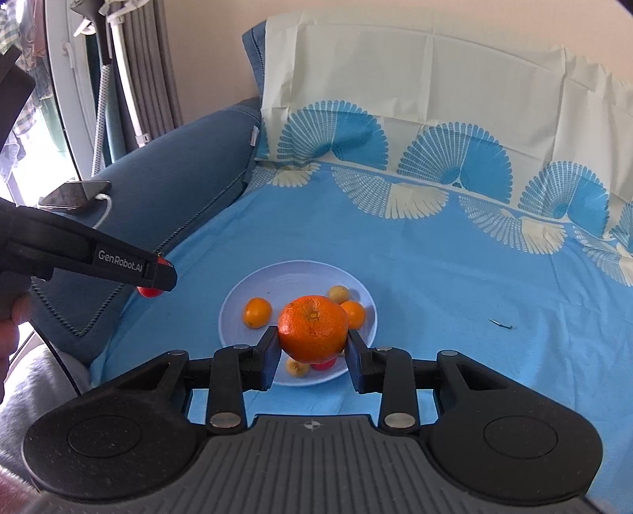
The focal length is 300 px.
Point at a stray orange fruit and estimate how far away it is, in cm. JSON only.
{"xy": [258, 311], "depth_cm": 36.0}
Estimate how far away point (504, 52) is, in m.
0.404
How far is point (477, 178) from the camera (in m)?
0.568
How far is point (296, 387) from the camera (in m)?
0.310
